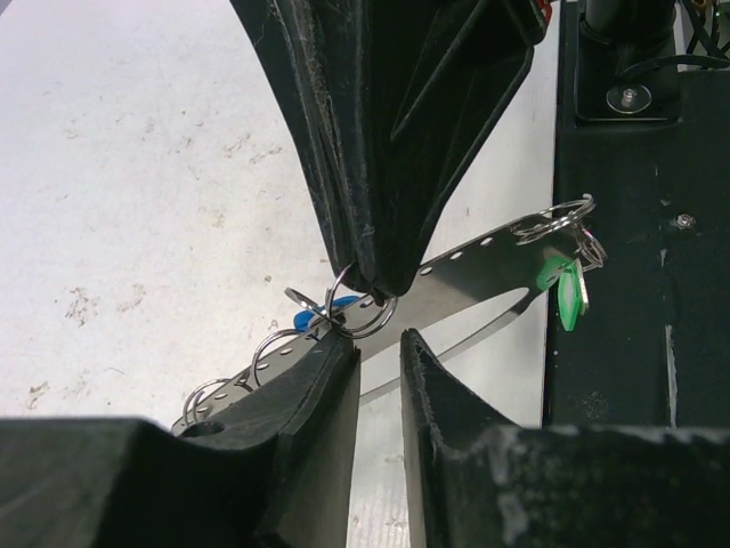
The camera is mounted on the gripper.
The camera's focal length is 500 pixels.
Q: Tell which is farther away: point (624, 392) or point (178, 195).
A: point (178, 195)
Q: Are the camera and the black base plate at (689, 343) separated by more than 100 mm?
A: yes
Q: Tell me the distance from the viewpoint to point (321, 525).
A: 92 mm
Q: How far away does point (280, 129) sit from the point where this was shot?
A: 433 mm
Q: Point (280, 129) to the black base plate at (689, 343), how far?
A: 347 mm
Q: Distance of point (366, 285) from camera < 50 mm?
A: no
